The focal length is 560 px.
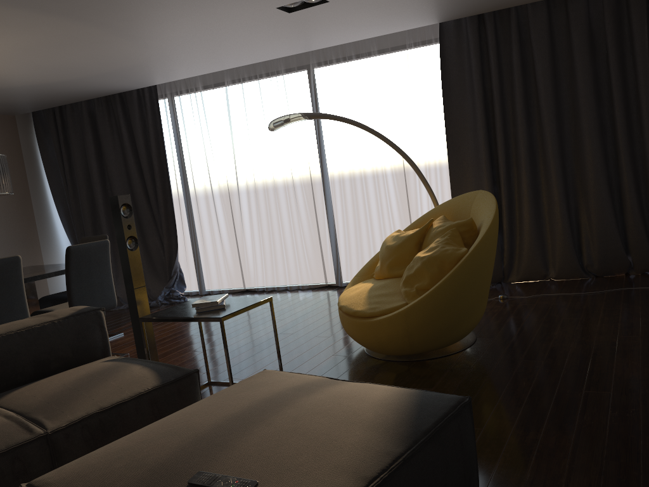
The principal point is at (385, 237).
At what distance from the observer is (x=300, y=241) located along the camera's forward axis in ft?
21.1

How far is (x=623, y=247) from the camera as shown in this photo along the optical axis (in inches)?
199

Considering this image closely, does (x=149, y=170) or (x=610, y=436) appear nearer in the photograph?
(x=610, y=436)

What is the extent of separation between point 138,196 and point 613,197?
17.7 feet

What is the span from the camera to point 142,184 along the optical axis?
6828 millimetres

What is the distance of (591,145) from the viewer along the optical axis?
4.90 meters

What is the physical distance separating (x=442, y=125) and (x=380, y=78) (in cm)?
81

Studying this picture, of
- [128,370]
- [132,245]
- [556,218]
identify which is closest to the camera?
[128,370]

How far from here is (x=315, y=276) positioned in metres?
6.40

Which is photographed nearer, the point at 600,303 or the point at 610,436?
the point at 610,436

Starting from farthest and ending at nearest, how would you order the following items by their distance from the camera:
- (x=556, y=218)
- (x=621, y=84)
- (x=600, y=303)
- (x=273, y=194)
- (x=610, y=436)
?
(x=273, y=194) > (x=556, y=218) > (x=621, y=84) > (x=600, y=303) > (x=610, y=436)

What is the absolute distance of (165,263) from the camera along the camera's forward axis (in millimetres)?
6923

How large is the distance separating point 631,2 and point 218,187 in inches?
187

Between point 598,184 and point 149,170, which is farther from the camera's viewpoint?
point 149,170

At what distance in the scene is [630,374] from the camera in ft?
9.61

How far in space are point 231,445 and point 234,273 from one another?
5265 mm

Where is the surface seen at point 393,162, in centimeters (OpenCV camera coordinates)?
(9, -80, 590)

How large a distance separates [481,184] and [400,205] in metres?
1.03

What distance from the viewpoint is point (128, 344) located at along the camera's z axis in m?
4.94

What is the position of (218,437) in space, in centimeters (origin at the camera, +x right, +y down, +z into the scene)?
(-52, 62, 174)

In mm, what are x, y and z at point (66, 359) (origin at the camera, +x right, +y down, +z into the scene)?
(-1664, 631, 2902)

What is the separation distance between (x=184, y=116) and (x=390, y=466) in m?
5.97

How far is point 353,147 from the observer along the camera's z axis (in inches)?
238
